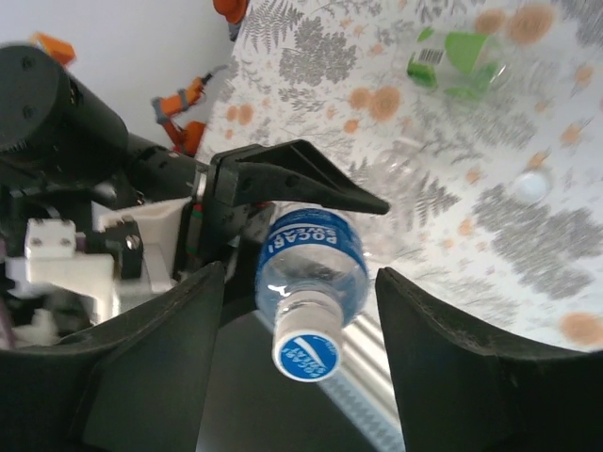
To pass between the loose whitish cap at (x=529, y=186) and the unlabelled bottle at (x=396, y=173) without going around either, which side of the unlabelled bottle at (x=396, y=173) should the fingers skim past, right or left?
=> Right.
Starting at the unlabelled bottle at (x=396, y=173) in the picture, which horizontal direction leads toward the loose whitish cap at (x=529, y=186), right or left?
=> Right.
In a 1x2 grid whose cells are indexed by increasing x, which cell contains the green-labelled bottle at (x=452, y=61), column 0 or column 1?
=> Column 1.
